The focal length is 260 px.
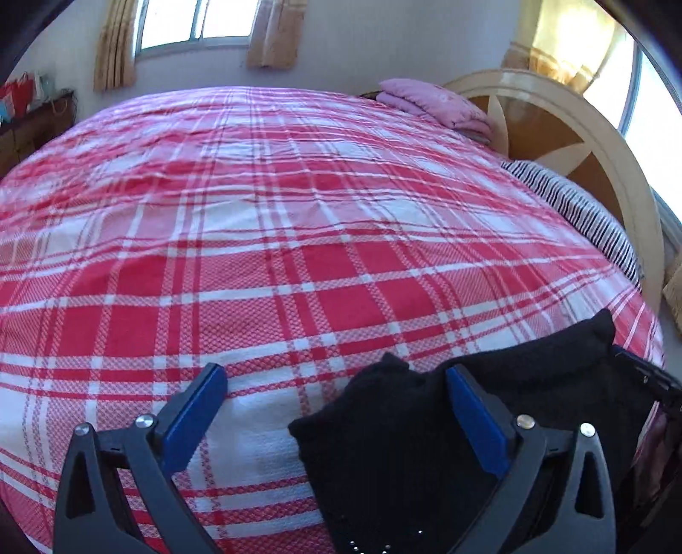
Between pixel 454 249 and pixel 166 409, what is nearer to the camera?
pixel 166 409

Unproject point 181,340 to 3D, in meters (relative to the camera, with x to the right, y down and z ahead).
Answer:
(-0.077, 0.025, 0.115)

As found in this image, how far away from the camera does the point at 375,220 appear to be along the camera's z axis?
221mm

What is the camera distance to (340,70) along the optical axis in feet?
5.055

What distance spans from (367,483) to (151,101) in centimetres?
112.7

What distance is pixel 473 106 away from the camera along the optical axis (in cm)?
87.5

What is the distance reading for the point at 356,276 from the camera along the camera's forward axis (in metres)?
0.169

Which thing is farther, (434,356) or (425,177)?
(425,177)

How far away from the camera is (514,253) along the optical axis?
0.238 metres

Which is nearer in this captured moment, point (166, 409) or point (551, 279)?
point (166, 409)

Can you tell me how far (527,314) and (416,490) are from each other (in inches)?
6.86

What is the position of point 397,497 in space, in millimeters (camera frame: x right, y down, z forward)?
(26, 85, 80)

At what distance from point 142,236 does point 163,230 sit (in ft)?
0.056

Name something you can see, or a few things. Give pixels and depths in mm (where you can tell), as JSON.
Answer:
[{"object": "black pants", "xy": [397, 431], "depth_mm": 94}, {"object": "cream headboard", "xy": [588, 141]}]

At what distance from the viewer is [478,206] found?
1.048ft

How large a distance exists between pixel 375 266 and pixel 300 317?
0.069 m

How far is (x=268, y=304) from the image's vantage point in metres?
0.142

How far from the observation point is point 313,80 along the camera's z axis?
1567 mm
